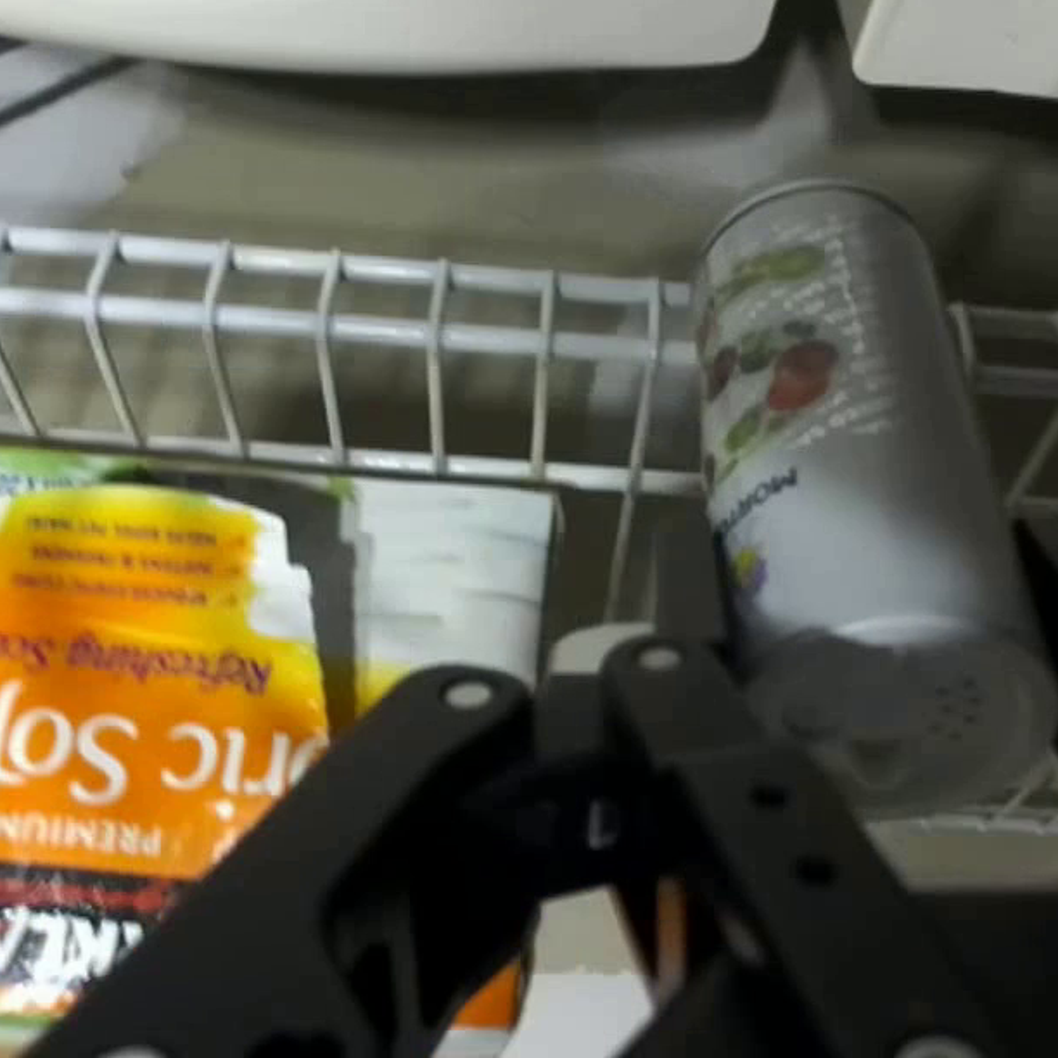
need width of the silver-white shaker can
Answer in a sentence. -> The span of the silver-white shaker can from edge to edge is 3.7 centimetres.
Order the silver-white shaker can and the orange fabric softener box by distance to the camera: which is closest? Answer in a sentence. -> Looking at the silver-white shaker can and the orange fabric softener box, what sits nearer the lens is the silver-white shaker can.
Straight-line distance, the silver-white shaker can at (839,401) to the orange fabric softener box at (11,713)? Answer in a sentence. -> As the crow flies, the silver-white shaker can to the orange fabric softener box is 17.9 centimetres.
